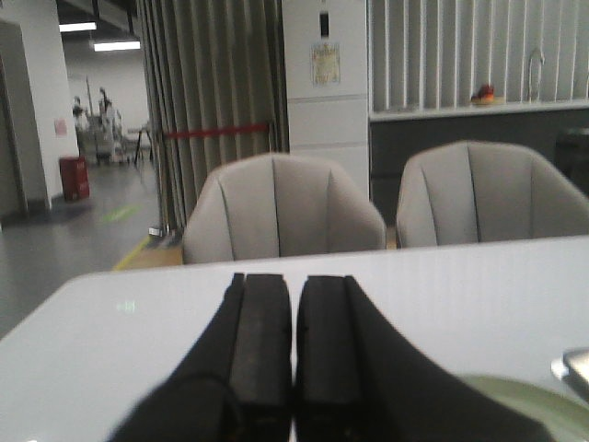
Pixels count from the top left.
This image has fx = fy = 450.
1. Hey, which is nearer the camera, the surface at x=213, y=296 or the surface at x=74, y=402? Tell me briefly.
Going with the surface at x=74, y=402.
2. What distance is the scale near x=574, y=367 from the camera at? Tell me briefly.
41.7 cm.
3. Which lies at the greater depth: the surface at x=575, y=306 or the surface at x=460, y=167? Tell me briefly.
The surface at x=460, y=167, by depth.
